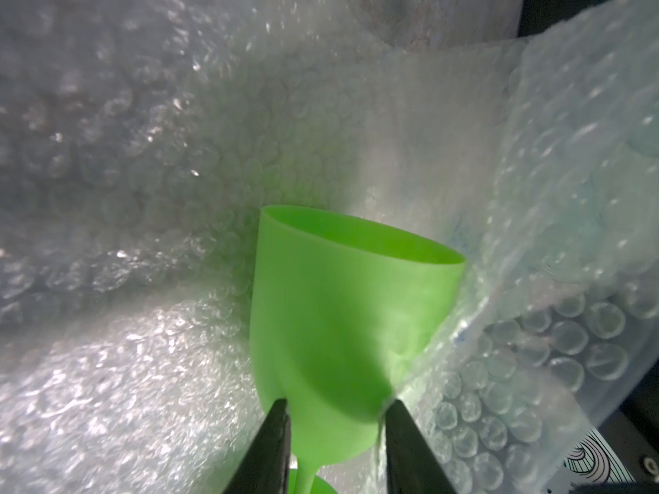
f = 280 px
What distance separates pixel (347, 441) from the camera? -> 3.7 in or so.
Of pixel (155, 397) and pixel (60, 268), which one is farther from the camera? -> Pixel (155, 397), it's more distant.
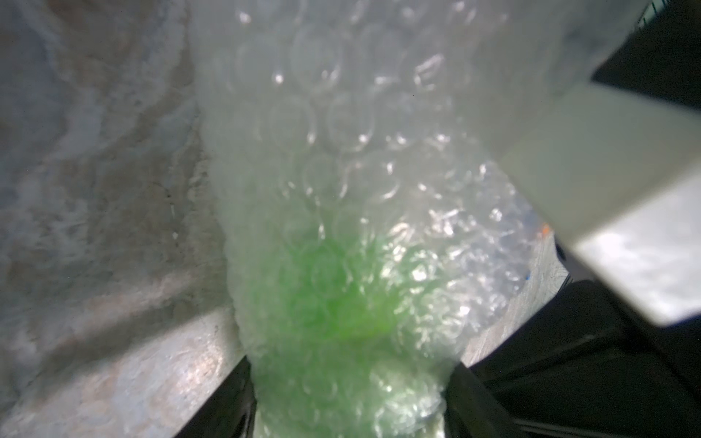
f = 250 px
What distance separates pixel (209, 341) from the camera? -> 4.1 in or so.
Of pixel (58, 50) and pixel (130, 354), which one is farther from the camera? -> Pixel (130, 354), it's more distant.
